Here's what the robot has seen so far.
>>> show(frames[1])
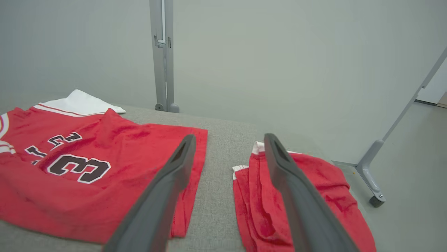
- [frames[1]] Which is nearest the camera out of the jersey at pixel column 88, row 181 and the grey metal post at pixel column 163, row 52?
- The nearer one is the jersey.
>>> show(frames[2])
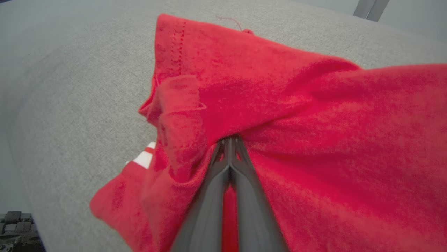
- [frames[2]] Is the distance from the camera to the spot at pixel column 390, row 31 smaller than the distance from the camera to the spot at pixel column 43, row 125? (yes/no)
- no
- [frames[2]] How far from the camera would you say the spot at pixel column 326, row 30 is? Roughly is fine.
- It's about 8 in away.
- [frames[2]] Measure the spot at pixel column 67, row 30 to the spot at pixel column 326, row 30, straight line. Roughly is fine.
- 16 in or so.
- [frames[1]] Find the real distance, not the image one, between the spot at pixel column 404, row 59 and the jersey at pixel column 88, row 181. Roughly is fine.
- That's roughly 37 in.
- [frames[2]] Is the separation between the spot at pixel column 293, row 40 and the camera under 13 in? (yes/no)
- yes
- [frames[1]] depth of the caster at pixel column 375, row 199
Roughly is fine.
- Estimated at 29 in.
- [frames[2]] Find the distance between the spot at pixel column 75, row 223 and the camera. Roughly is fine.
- Roughly 4 in.
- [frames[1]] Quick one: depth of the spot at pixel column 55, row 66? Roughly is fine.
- About 27 in from the camera.
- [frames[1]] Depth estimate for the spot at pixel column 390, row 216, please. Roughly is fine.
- The spot at pixel column 390, row 216 sits about 29 in away.
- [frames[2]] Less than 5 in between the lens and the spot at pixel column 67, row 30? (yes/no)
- no
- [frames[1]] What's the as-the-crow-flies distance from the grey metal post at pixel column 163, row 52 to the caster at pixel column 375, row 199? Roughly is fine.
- Roughly 43 in in a straight line.
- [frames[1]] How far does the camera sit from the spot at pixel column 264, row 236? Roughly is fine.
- The depth is 7 in.
